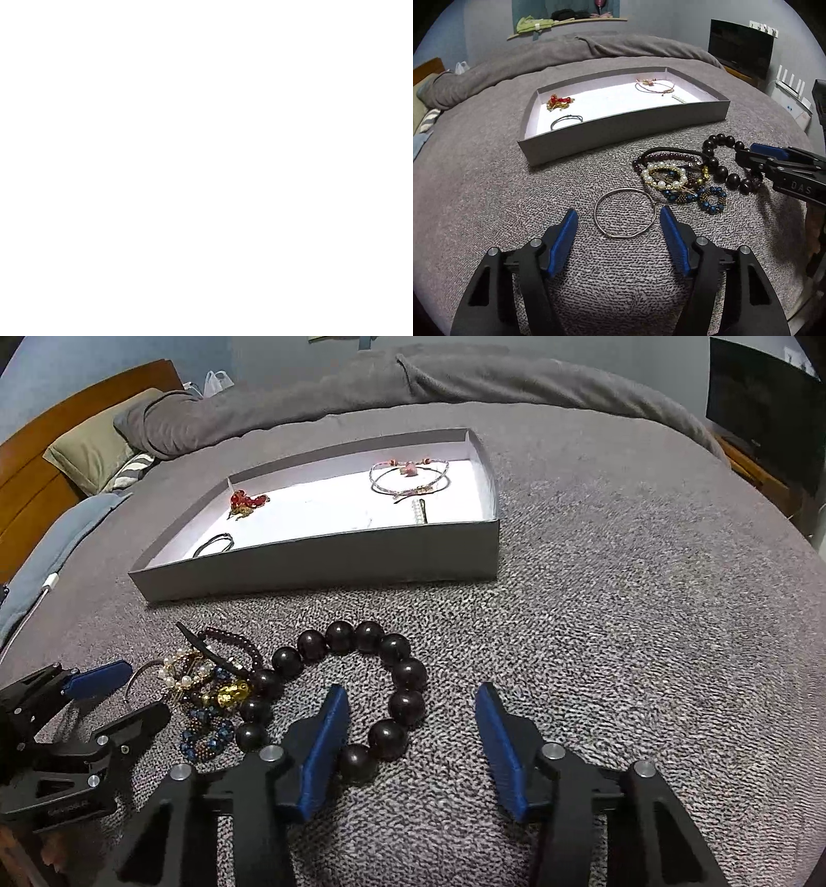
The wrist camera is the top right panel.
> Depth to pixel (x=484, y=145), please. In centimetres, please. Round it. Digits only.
19
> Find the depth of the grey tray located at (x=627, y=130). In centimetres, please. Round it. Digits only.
16
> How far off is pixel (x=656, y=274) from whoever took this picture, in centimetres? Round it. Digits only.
8
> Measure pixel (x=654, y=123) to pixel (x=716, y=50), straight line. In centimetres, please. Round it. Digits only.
172
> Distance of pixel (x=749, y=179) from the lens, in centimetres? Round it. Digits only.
13
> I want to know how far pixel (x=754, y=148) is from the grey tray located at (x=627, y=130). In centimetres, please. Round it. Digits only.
18
